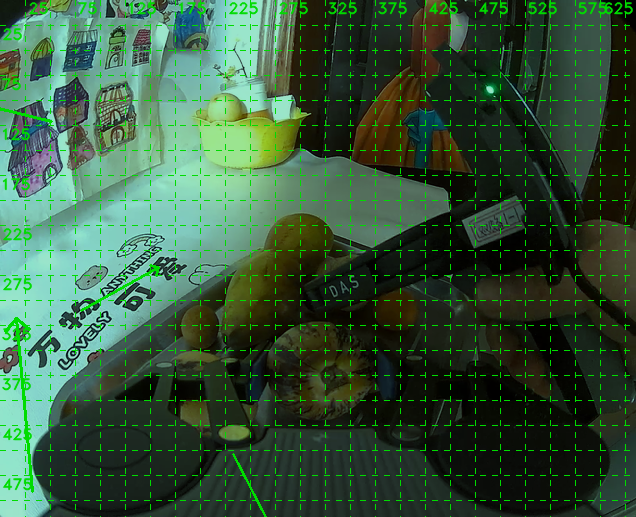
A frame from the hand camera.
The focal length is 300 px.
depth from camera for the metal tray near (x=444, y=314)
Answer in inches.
9.3 inches

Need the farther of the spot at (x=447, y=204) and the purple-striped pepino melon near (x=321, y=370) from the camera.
The spot at (x=447, y=204)

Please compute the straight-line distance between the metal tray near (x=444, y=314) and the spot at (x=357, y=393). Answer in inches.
5.8 inches

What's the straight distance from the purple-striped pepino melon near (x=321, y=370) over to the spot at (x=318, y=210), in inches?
11.4 inches

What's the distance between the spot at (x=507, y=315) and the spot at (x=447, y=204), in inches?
16.3 inches

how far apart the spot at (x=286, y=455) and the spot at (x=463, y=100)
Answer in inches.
4.7 inches

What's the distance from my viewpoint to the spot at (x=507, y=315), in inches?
4.0 inches

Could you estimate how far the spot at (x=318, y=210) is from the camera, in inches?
15.0 inches

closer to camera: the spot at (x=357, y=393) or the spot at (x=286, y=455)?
The spot at (x=286, y=455)

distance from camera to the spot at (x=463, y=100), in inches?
3.2 inches

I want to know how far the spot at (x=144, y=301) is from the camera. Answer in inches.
8.6 inches

